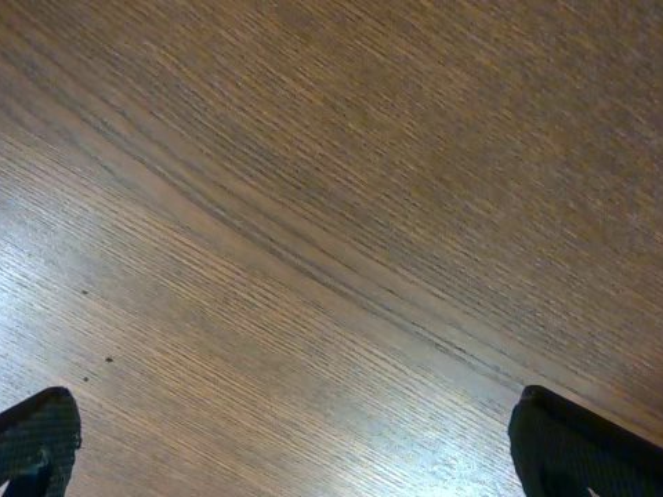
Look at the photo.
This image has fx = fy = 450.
### If I'm looking through this camera, how far away is the point at [590, 355]? In cm, please.
18.8

### 30 cm: is the point at [257, 53] farther than that from the camera? Write 1 for yes and 0 for no.
0

### How far away does the point at [330, 438] sit from the point where this was shot? In cm, please.
20.4

### If you stretched a string from the point at [257, 53] straight to the point at [330, 438], how long would it be? In cm, please.
16.5

### Is the point at [272, 196] less than 40 cm out from the lens? Write 1 for yes and 0 for no.
1

### Estimate the distance from the camera to the point at [397, 251]. In cm, please.
17.8

